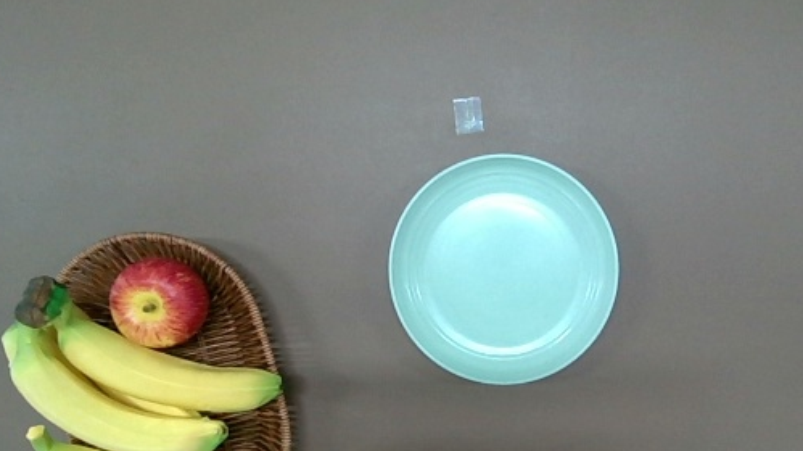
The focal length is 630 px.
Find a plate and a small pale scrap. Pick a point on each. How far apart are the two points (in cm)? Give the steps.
Plate: at (504, 268), depth ≈ 55.5 cm
Small pale scrap: at (465, 115), depth ≈ 54.5 cm
Offset across the image ≈ 13.7 cm
Depth offset = 55.5 - 54.5 = 1.0 cm
Total distance = √(offset across the image² + depth offset²) = √(13.7² + 1.0²) = 13.7 cm
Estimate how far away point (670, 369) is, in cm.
56.6
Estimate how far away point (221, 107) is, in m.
0.55
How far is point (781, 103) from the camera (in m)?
0.53
